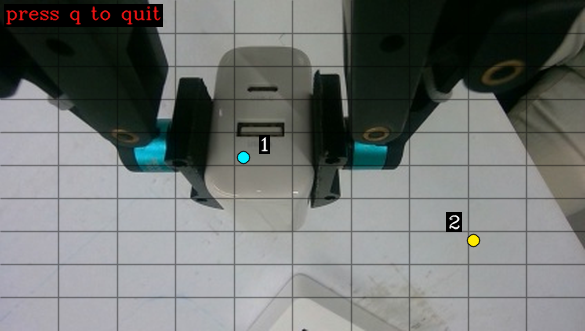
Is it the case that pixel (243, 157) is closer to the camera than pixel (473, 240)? Yes.
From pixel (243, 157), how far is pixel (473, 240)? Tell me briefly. Somewhere around 25.9 centimeters.
